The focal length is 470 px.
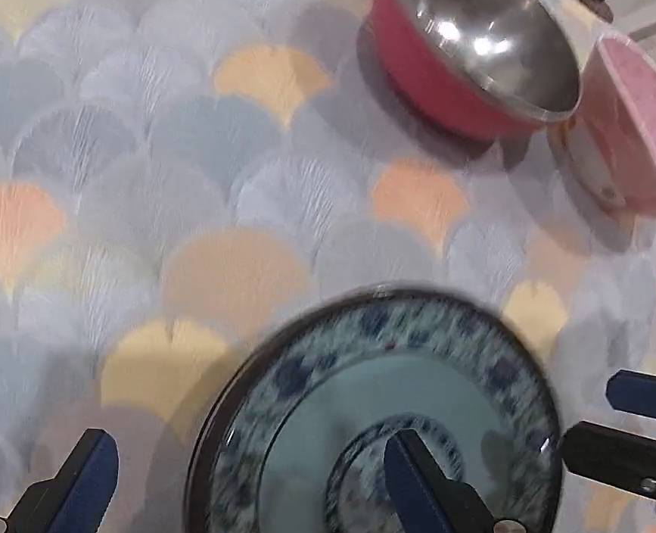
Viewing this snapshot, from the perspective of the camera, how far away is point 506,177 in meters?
0.25

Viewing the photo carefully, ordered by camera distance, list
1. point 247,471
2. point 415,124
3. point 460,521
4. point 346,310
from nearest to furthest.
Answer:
point 460,521 → point 247,471 → point 346,310 → point 415,124

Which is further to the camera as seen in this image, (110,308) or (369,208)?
(369,208)

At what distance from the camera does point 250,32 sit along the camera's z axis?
21.6 cm

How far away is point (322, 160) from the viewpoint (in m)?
0.21

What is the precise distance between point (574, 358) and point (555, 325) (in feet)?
0.09

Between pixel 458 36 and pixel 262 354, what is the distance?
20.6 cm

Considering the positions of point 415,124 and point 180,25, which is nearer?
point 180,25

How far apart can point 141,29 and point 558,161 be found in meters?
0.26

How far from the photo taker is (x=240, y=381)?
0.511 ft

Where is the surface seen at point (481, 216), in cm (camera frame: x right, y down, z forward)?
(8.2, -2.8, 24.0)

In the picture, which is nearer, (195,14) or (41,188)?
(41,188)

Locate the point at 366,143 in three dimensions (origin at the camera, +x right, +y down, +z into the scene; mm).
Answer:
(20, -60, 223)

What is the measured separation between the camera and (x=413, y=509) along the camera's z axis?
9.0cm

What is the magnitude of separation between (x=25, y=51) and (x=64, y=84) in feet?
0.11

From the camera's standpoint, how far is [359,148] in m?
0.22

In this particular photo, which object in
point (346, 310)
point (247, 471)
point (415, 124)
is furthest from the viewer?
point (415, 124)

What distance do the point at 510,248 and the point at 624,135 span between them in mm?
96

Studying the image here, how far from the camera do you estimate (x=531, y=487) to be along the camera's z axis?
19.2 centimetres

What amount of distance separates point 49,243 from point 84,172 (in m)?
0.03

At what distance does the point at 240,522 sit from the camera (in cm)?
15.0

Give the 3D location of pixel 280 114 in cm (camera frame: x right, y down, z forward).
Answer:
(-2.0, -7.1, 21.0)

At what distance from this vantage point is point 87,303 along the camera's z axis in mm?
163
